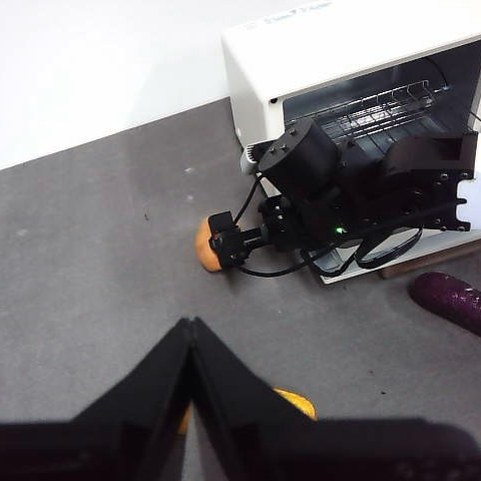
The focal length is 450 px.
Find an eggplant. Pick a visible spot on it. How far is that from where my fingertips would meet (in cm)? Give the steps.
Where the fingertips would meet: at (193, 350), depth ≈ 12.3 cm
Eggplant: at (462, 307), depth ≈ 47.0 cm
Forward = object depth - fingertip depth = 47.0 - 12.3 = 34.7 cm
Right of the fingertips ≈ 27.9 cm
Down from the fingertips ≈ 3.8 cm
Straight-line distance = sqrt(forward^2 + right^2 + down^2) = sqrt(34.7^2 + 27.9^2 + 3.8^2) = 44.7 cm
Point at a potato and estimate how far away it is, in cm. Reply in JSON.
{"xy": [205, 251], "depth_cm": 58.6}
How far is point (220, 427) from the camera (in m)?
0.079
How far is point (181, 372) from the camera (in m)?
0.102
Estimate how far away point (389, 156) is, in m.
0.385
